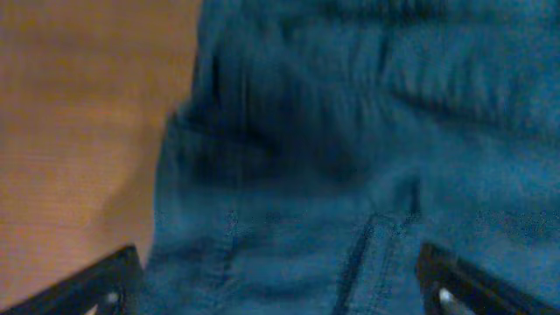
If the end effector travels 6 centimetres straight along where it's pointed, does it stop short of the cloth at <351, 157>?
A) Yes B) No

A

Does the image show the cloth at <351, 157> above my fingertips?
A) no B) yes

B

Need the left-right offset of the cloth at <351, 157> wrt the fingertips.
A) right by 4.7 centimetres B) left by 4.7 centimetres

A

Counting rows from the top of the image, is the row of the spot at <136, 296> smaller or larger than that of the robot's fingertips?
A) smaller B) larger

B

